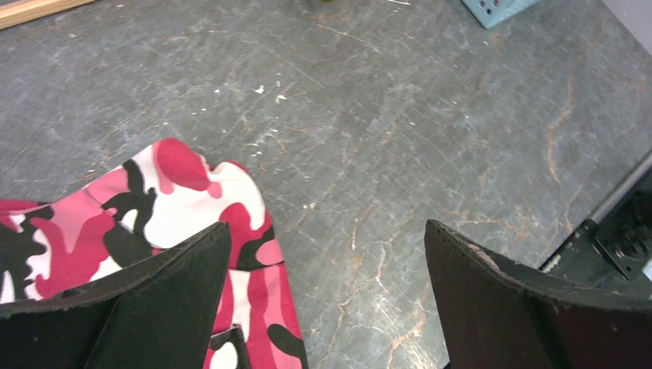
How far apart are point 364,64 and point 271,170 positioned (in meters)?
0.182

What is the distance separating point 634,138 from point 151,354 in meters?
0.646

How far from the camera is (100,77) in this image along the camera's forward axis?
33.7 centimetres

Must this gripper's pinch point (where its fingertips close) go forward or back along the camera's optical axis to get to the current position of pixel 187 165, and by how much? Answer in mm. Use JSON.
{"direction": "forward", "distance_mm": 126}

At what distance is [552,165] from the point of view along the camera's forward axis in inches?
17.14

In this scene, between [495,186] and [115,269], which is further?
[495,186]

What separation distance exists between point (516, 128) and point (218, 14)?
0.402 metres

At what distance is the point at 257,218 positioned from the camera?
29.8 cm

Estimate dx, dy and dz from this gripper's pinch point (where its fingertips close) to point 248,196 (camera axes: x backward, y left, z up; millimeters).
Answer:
(-148, 72, 9)

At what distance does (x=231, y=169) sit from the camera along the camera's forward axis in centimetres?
29.4

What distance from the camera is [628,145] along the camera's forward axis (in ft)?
1.568

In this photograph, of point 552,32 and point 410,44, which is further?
point 552,32

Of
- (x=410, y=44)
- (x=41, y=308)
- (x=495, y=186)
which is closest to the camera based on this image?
(x=41, y=308)

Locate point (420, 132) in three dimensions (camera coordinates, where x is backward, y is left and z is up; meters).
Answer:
(-0.404, -0.108, 0.064)

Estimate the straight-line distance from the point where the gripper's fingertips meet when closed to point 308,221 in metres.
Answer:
0.195

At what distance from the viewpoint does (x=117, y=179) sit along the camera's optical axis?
0.282 m

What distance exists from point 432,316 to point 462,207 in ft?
0.421

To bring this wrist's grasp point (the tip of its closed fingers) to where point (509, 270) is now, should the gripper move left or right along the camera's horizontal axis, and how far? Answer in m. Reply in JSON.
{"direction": "right", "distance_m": 0.050}

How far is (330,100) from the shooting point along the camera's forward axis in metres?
0.389

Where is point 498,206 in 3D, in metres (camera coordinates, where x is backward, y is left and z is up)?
(-0.398, -0.201, -0.025)

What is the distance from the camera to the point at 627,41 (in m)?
0.549

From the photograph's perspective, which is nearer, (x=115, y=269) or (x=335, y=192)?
(x=115, y=269)

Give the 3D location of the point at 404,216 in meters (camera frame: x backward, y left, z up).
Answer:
(-0.367, -0.080, -0.034)

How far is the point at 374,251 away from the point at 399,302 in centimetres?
5.7

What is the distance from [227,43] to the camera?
380mm

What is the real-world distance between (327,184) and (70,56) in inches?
11.58

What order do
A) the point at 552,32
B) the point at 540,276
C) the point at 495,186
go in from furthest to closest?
the point at 552,32 → the point at 495,186 → the point at 540,276
